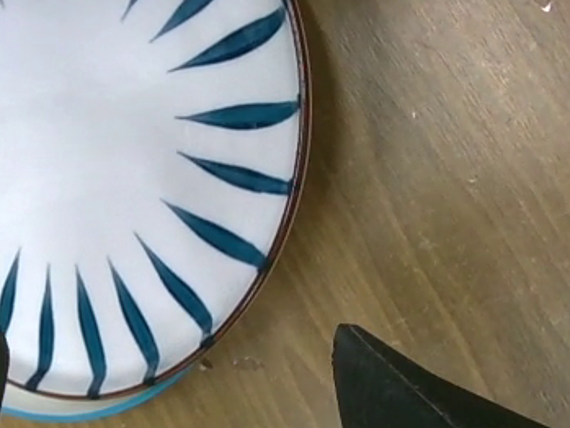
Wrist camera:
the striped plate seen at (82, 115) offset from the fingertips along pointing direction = 11.3 cm.
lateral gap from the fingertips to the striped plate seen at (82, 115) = 3.4 cm to the left.
